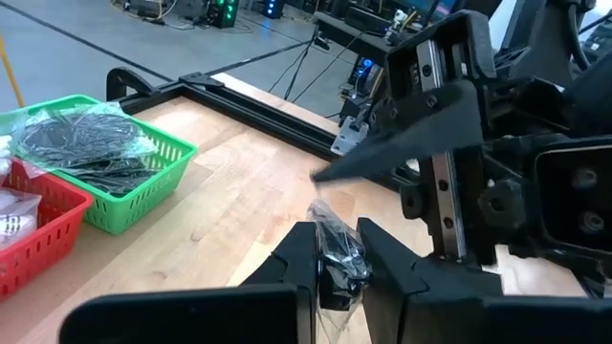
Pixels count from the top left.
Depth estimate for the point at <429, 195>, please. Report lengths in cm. roughly 16.9 centimetres
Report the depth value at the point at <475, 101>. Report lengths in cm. roughly 13.1 centimetres
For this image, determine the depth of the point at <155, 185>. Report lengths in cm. roughly 28.6 centimetres
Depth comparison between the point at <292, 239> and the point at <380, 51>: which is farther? the point at <380, 51>
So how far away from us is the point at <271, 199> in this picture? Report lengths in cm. roughly 39.6 centimetres
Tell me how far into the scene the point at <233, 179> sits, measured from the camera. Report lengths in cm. roughly 40.3 centimetres
